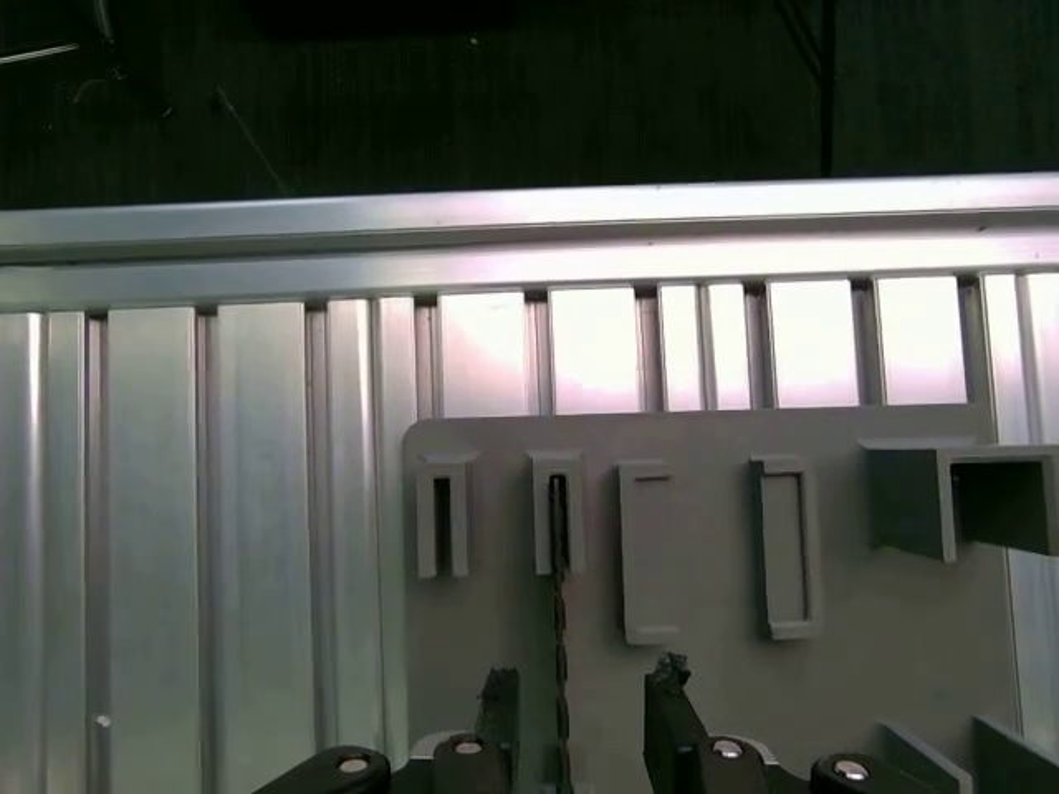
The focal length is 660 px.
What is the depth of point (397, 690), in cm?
22.6
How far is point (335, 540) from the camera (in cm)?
22.9
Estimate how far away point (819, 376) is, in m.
0.234
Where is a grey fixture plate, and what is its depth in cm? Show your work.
Pixel: (733, 538)
Opposite edges: (407, 610), (1009, 592)
Size in the image = √((1009 − 407)² + (610 − 592)²) = 602 px
Actual size ≈ 20.9 cm
Depth = focal length × actual size / size in the image = 660 × 20.9 / 602 = 22.9 cm
